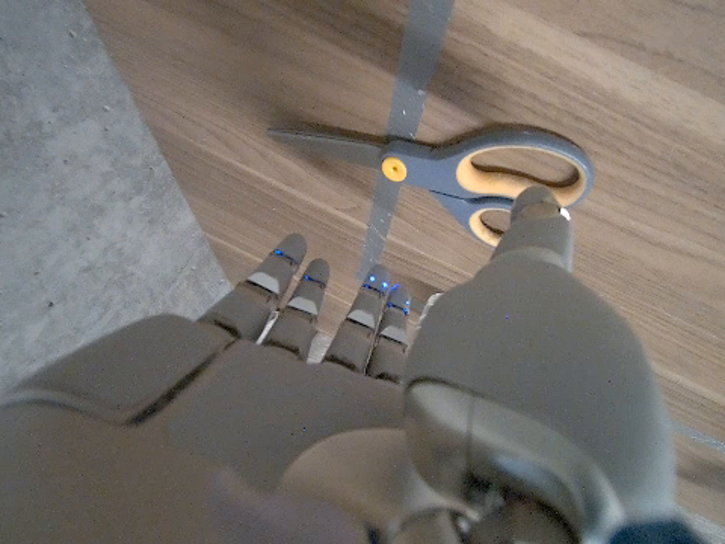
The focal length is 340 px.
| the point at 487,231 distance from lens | 22.4 cm |
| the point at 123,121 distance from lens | 29.0 cm |
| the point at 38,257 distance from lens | 27.1 cm |
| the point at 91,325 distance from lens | 34.4 cm |
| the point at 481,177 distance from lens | 19.2 cm |
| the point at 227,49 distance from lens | 21.0 cm |
